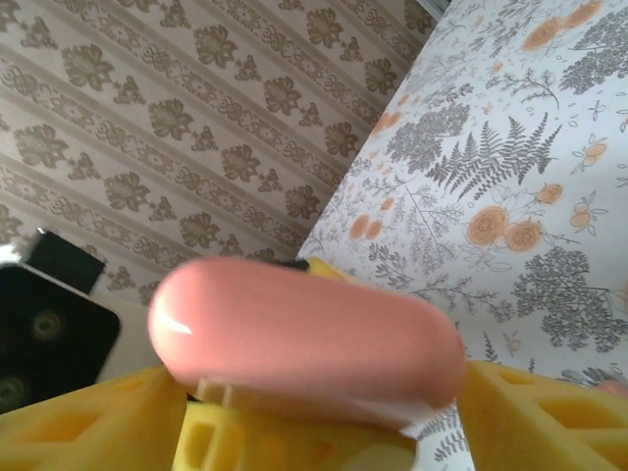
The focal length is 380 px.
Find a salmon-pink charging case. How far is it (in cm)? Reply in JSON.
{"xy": [299, 345], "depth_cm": 6.3}
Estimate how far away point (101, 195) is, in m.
0.625
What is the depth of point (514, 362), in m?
0.262
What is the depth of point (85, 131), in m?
0.598
